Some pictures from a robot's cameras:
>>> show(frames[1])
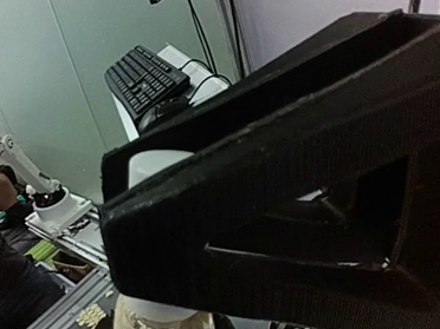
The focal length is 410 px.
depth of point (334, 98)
In this image, the depth of point (334, 98) is roughly 6.3cm.
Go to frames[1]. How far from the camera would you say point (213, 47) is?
The distance from the camera to point (213, 47) is 84.6cm.
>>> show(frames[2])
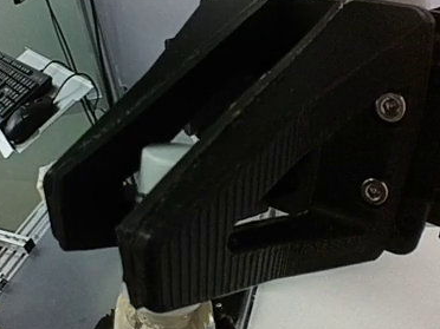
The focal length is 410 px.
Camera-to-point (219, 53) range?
The estimated depth of point (219, 53) from the camera is 8.7cm.
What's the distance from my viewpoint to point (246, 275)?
From the viewpoint of this photo, point (246, 275) is 8.3cm away.
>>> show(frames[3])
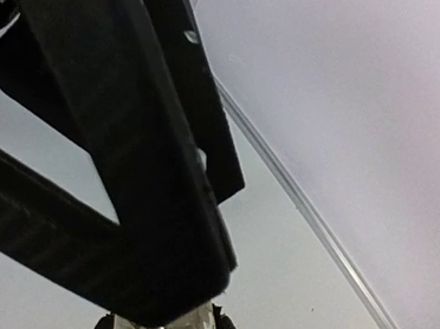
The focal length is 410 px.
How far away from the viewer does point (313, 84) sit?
Looking through the camera, point (313, 84) is about 69.6cm away.
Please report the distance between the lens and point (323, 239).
Point (323, 239) appears at a camera distance of 71.5cm.
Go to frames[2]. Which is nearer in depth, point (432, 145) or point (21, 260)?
Between point (432, 145) and point (21, 260), the lens is nearest to point (432, 145).
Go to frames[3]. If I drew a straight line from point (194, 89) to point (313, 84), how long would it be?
A string stretched from point (194, 89) to point (313, 84) would measure 63.8cm.
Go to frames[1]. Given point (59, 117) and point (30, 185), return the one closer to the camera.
Measured from the camera, the closer of point (59, 117) and point (30, 185) is point (30, 185).
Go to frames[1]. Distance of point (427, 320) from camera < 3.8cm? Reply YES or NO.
NO
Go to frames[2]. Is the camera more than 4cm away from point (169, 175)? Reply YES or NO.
YES
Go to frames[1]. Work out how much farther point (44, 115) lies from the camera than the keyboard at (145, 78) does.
Subtracting the depth of the keyboard at (145, 78) from that of point (44, 115) gives 123.0cm.
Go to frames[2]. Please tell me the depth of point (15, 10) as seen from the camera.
From the lens, point (15, 10) is about 112.1cm away.
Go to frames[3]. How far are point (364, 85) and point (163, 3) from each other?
The distance of point (364, 85) from point (163, 3) is about 59.1cm.
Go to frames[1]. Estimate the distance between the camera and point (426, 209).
The picture puts point (426, 209) at a depth of 6.9cm.
